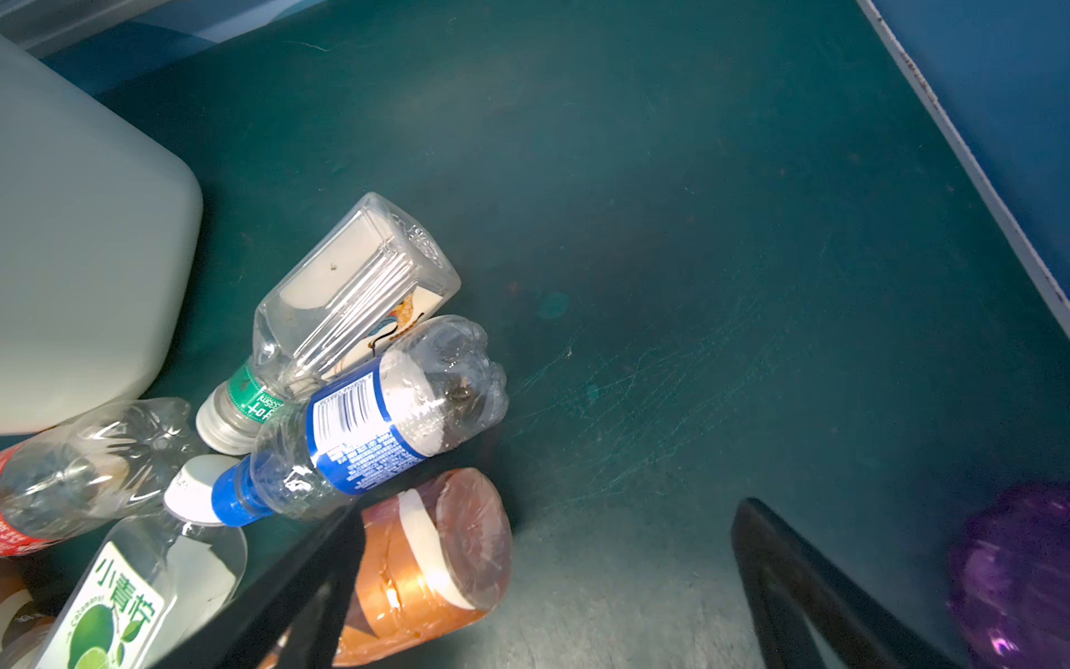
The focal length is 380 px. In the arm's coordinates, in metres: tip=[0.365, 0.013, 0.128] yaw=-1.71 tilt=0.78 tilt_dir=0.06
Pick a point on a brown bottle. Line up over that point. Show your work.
Brown bottle: pixel (428, 556)
Where the gripper would land: (575, 472)
Offset right in the image ~ -0.052 m
Offset up in the image ~ -0.022 m
Image right, in the arm's axes = (cos(yaw), sin(yaw)) = (cos(-1.71), sin(-1.71)) = (-0.139, -0.990)
Image up, in the arm's axes = (-sin(yaw), cos(yaw)) = (0.990, -0.139)
Move = offset right * image right + offset up * image up = -0.052 * (-0.139, -0.990) + (-0.022) * (0.990, -0.139) = (-0.015, 0.055) m
Target = tip + move = (0.365, 0.013) + (-0.015, 0.055) = (0.350, 0.068) m
Length of the move = sqrt((-0.015)**2 + 0.055**2) = 0.057 m
Lined up before moving (within 0.02 m)? 0.057 >= 0.02, so no
